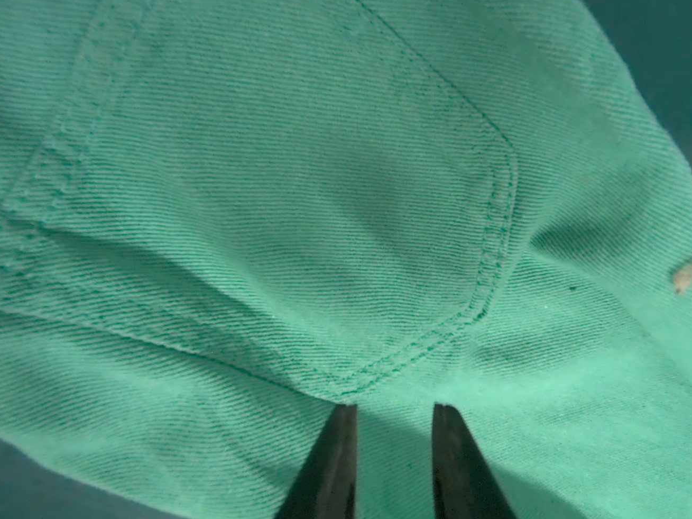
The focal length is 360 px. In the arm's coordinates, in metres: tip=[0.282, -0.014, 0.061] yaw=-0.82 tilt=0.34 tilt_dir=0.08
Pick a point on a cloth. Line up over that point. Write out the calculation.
Cloth: pixel (291, 164)
Spot straight below the gripper: (377, 354)
Offset right in the picture ≈ -0.026 m
Offset up in the picture ≈ 0.066 m
Picture right, in the arm's axes = (cos(yaw), sin(yaw)) = (cos(-0.82), sin(-0.82)) = (0.682, -0.731)
Picture up, in the arm's axes = (-sin(yaw), cos(yaw)) = (0.731, 0.682)
Move = offset right × picture right + offset up × picture up = -0.026 × (0.682, -0.731) + 0.066 × (0.731, 0.682) = (0.031, 0.064) m
Target = tip + move = (0.282, -0.014) + (0.031, 0.064) = (0.313, 0.050) m
Distance to move = √(0.031² + 0.064²) = 0.071 m
Already lined up (within 0.02 m)? 0.071 ≥ 0.02, so no
